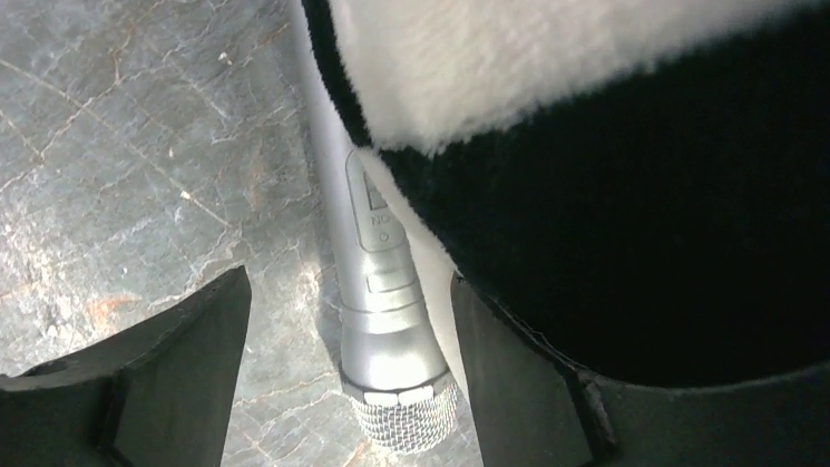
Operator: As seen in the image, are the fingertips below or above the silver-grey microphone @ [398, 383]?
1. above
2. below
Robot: 1.
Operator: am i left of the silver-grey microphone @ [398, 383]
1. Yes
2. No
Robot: 1.
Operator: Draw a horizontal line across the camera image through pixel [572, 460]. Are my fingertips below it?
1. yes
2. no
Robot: 2.
